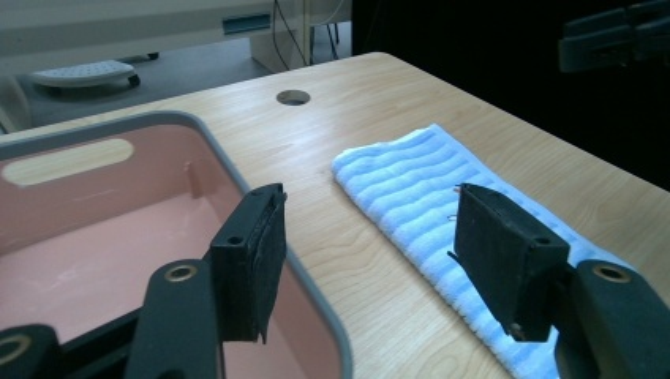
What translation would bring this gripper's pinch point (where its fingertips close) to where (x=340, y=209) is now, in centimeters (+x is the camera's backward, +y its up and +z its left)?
(-22.1, -1.2, 0.5)

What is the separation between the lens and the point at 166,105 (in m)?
0.464

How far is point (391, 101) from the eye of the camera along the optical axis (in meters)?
0.508

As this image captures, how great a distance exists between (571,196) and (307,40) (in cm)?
148.1

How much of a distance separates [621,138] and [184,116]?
3.306 feet

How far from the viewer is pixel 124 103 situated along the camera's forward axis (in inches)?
61.70

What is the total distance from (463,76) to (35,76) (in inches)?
71.83

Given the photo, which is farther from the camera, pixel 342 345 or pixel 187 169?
pixel 187 169

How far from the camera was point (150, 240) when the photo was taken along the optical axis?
0.291 m

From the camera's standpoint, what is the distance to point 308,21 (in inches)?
60.99

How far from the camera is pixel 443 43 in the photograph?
122.2 cm

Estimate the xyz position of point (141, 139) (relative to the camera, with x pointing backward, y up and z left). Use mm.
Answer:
(-283, 42, 161)

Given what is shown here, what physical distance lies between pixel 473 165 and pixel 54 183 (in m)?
0.387

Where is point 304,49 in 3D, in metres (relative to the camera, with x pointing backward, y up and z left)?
(-1.620, 0.663, 0.148)

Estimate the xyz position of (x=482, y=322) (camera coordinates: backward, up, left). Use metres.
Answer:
(-0.241, -0.094, -0.104)

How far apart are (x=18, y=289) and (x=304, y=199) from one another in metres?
0.231

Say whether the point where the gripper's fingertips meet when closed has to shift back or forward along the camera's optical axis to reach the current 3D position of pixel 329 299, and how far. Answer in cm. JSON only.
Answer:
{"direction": "forward", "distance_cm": 14.9}

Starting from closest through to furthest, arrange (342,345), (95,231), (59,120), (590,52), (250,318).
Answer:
(250,318), (342,345), (590,52), (95,231), (59,120)

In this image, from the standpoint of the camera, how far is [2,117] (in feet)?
3.618

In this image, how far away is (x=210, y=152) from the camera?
263 millimetres

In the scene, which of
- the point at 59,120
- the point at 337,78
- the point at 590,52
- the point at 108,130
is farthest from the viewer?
the point at 59,120

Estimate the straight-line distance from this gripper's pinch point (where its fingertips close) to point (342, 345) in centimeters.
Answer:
7.8

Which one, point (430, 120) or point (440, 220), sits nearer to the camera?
point (440, 220)

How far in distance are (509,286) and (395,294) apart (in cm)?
20.2

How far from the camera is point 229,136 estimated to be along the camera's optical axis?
418 millimetres

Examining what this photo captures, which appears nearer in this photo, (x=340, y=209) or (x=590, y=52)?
(x=590, y=52)

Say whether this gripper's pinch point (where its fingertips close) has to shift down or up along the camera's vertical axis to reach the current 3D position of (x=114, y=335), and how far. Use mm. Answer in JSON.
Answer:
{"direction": "down", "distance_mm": 18}
